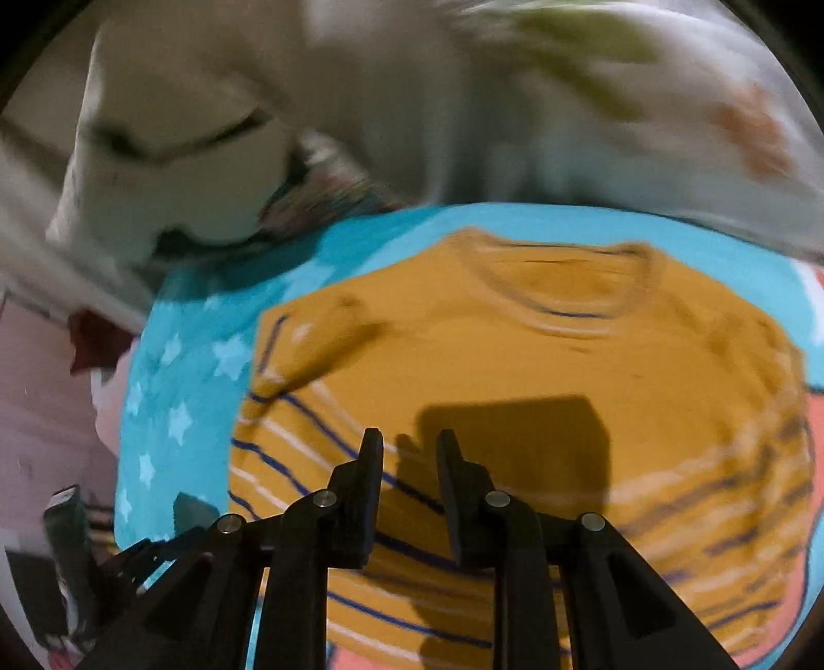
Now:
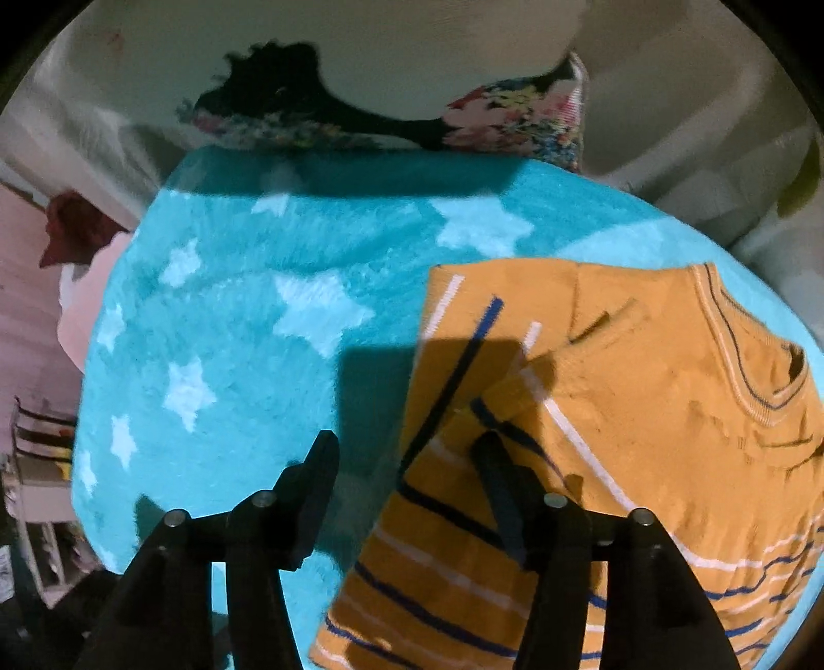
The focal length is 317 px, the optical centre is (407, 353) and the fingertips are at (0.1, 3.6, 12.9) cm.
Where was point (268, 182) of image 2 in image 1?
[209, 288]
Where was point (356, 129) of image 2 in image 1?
[233, 249]
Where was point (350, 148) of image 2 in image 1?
[240, 257]
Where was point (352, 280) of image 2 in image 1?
[245, 336]
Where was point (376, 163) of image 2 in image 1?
[255, 261]
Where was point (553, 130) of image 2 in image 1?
[332, 199]
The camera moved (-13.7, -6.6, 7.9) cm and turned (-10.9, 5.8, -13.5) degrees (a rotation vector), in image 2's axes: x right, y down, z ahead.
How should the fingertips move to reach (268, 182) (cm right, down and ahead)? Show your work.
Match in image 1: (209, 288)
Lens distortion: too large to triangulate
Depth ≈ 20.1 cm
Right of the camera ≈ -10.7 cm
Down from the camera ≈ -13.1 cm
From the fingertips = (right, down, depth) - fingertips = (-10.7, -13.1, 20.1) - (0.1, 3.6, 12.9) = (-10.8, -16.7, 7.2) cm
Would closing now pinch that exact spot? no
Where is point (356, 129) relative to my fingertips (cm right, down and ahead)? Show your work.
Match in image 1: (233, 249)
Lens distortion: too large to triangulate
Depth ≈ 14.2 cm
Right of the camera ≈ -2.9 cm
Down from the camera ≈ -12.4 cm
From the fingertips = (right, down, depth) - fingertips = (-2.9, -12.4, 14.2) - (0.1, 3.6, 12.9) = (-3.0, -16.0, 1.3) cm
Would closing now pinch that exact spot? no
